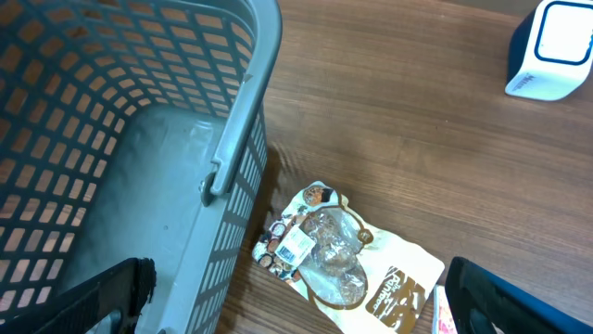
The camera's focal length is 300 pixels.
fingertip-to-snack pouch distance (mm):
338
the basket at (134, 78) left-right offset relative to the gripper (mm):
left 225
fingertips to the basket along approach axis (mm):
355
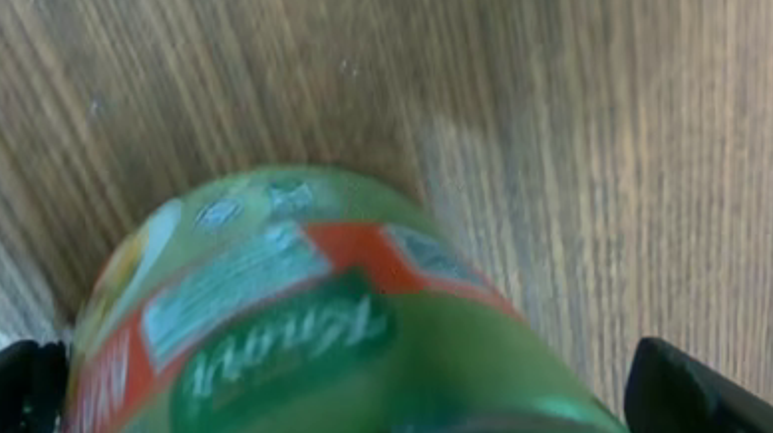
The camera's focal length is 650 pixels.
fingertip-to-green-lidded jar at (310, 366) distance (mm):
34
